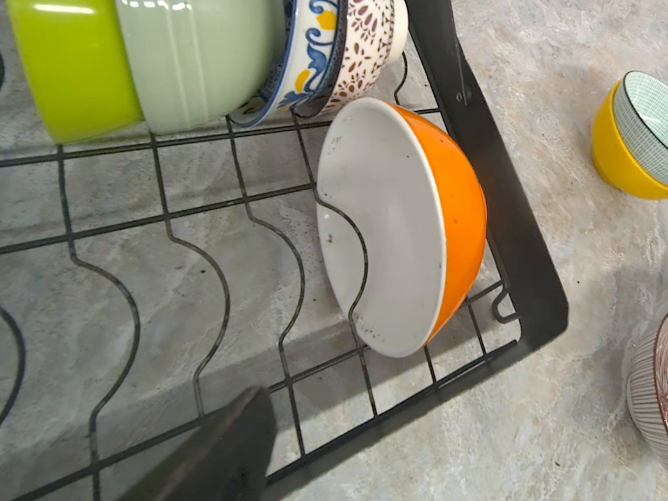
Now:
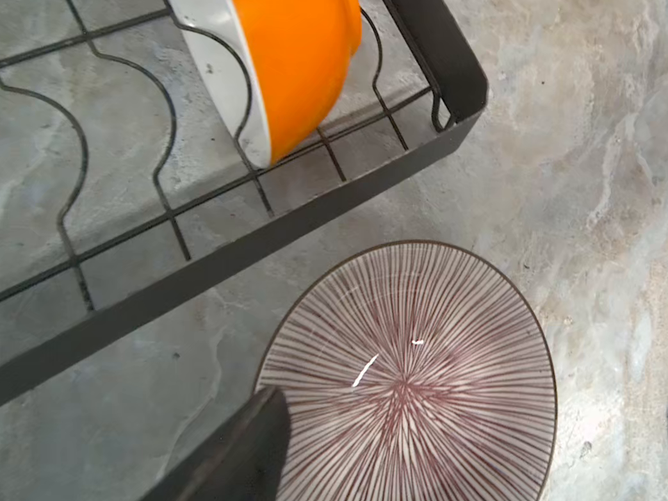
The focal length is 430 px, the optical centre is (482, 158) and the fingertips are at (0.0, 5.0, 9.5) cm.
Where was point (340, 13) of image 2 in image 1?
[481, 248]
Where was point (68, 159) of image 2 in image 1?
[192, 303]
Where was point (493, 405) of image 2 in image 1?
out of view
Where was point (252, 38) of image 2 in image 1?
[447, 291]
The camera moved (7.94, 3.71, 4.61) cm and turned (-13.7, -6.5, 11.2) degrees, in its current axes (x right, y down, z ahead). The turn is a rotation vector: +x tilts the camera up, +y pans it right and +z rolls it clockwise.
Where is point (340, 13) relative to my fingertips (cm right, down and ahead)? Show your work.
Match in image 1: (481, 248)
Lens distortion: small
Corrected for the turn = (481, 248) rotated by (13.7, 6.5, -11.2) degrees = (537, 138)
Shift in x = 537 − 340 = 197 px
Pixels from centre = 537 − 482 = 55 px
Depth = (focal length × move right − pixels from centre × move ahead) ÷ shift = (430 × 7.94 − 55 × 4.61) ÷ 197 = (3414.2 − 253.55) ÷ 197 = 3160.65 ÷ 197 = 16.0 cm
Right of the camera ≈ -5.3 cm
Down from the camera ≈ -5.0 cm
From the fingertips = (right, down, depth) − fingertips = (-5.3, -5.0, 16.0) − (0.0, 5.0, 9.5) = (-5.3, -10.0, 6.5) cm
Between the fingers? no
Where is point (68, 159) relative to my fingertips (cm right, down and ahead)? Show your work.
Match in image 1: (192, 303)
Lens distortion: small
Corrected for the turn = (192, 303) rotated by (13.7, 6.5, -11.2) degrees = (292, 232)
Shift in x = 292 − 68 = 224 px
Pixels from centre = 292 − 482 = -190 px
Depth = (focal length × move right − pixels from centre × move ahead) ÷ shift = (430 × 7.94 − (-190) × 4.61) ÷ 224 = (3414.2 − (-875.9)) ÷ 224 = 4290.1 ÷ 224 = 19.2 cm
Right of the camera = (x − centre x) × depth ÷ focal length = (68 − 482) × 19.2 ÷ 430 = -18.5 cm
Down from the camera = (y − centre y) × depth ÷ focal length = (159 − 158) × 19.2 ÷ 430 = 0.0 cm
From the fingertips = (right, down, depth) − fingertips = (-18.5, 0.0, 19.2) − (0.0, 5.0, 9.5) = (-18.5, -5.0, 9.7) cm
Between the fingers? no
